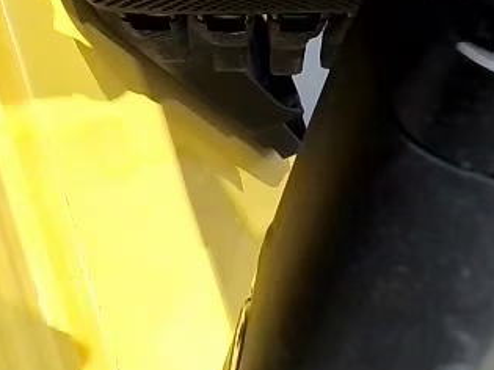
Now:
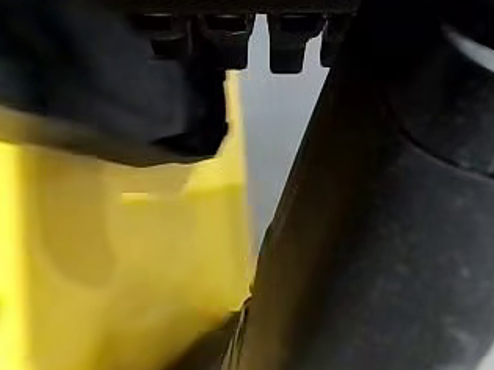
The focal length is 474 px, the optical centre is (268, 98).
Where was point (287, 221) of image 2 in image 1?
on the gripper
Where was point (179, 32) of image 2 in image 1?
on the gripper
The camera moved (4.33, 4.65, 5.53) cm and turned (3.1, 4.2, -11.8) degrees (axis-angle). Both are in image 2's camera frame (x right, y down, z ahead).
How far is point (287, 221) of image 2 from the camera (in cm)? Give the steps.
Same point in image 1: it moves with the camera, so can't triangulate
Estimated depth ~ 7.6 cm
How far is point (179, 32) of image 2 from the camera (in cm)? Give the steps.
Same point in image 1: it moves with the camera, so can't triangulate
Estimated depth ~ 12.1 cm
